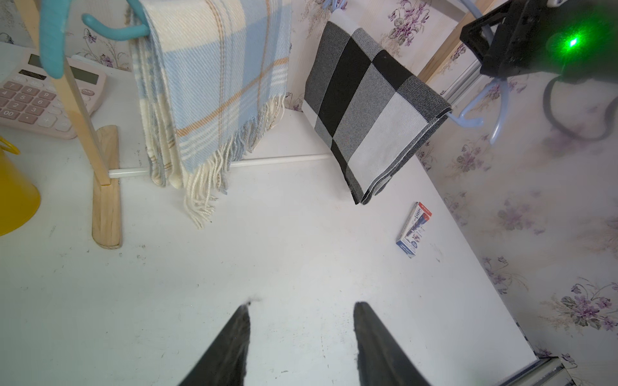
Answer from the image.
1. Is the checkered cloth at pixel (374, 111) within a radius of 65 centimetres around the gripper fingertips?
yep
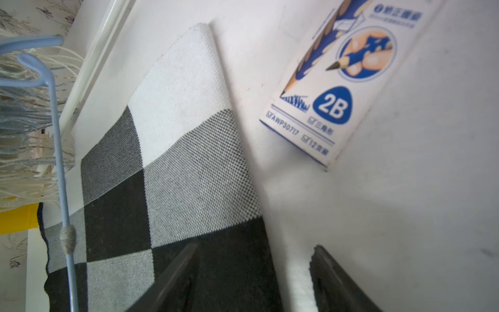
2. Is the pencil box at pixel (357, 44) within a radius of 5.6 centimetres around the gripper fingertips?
nope
